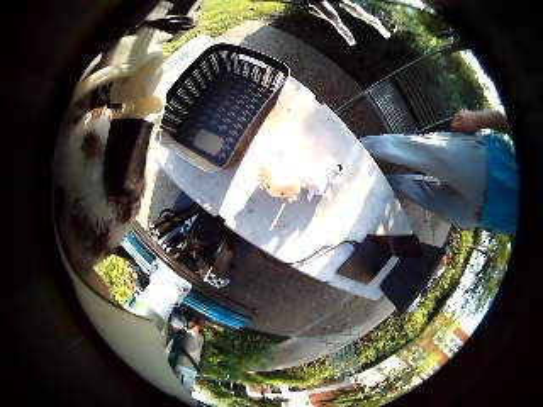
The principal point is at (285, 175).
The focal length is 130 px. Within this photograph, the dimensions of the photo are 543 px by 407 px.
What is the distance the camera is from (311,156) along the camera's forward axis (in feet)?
1.459

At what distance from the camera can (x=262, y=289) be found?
105.0cm

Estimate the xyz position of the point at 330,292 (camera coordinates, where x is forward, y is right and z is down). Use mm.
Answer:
(1173, 551, 1245)

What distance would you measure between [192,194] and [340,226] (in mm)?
593

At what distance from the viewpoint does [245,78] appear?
1.206 ft

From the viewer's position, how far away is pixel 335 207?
19.00 inches

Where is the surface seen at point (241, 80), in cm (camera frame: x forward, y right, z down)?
(36.7, -15.2, -39.0)

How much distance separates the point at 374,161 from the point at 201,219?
87.8cm

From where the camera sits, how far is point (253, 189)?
1.413 ft

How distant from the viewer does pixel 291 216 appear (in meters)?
0.463

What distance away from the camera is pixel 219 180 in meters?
0.411

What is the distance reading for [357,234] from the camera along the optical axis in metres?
0.517

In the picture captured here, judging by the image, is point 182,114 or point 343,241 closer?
point 182,114

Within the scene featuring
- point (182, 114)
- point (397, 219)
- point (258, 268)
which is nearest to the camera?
point (182, 114)

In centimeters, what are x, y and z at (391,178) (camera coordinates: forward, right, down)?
(74.0, 77.1, -5.7)

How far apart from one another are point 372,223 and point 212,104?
840mm

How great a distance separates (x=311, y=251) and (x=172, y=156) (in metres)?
0.667

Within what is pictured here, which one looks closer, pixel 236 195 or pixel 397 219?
pixel 236 195

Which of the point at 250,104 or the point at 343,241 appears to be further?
the point at 343,241

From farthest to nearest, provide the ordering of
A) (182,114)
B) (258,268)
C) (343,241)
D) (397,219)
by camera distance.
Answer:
(258,268)
(397,219)
(343,241)
(182,114)

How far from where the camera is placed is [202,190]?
0.408 m

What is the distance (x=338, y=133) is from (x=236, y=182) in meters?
0.425

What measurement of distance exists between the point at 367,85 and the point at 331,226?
1.444m
